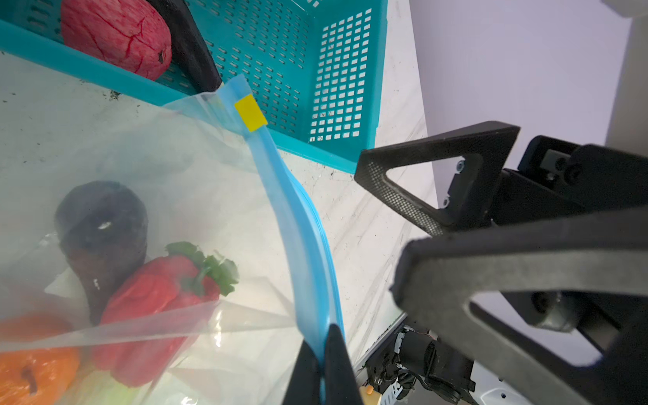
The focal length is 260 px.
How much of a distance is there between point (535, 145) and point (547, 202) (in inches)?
1.33

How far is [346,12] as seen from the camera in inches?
13.98

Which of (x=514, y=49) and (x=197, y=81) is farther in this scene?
(x=514, y=49)

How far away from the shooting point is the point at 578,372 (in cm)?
6.8

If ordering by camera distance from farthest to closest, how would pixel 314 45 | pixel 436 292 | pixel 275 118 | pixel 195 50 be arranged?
pixel 314 45 → pixel 275 118 → pixel 195 50 → pixel 436 292

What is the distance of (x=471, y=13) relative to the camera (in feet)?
1.765

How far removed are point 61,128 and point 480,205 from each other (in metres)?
0.313

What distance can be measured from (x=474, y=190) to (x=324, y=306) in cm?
10.0

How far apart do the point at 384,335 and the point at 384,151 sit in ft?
1.518

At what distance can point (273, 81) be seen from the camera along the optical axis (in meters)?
0.339

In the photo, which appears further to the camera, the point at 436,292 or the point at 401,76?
the point at 401,76

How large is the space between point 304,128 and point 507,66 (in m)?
0.461

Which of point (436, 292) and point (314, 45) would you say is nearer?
point (436, 292)

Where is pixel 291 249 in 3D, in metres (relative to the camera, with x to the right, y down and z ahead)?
(-0.012, 0.016, 0.097)

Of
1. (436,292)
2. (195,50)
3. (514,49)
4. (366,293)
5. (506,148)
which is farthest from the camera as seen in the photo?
(514,49)

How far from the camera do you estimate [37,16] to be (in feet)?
0.659

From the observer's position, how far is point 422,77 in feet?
2.086

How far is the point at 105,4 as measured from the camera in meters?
0.175

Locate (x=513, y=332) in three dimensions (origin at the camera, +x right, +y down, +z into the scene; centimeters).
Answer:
(4.6, 3.0, 6.6)

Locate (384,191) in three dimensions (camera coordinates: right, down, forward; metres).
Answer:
(0.031, -0.005, 0.134)

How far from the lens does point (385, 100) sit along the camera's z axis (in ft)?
1.670

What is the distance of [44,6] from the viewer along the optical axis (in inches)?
7.99

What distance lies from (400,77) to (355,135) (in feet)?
0.997
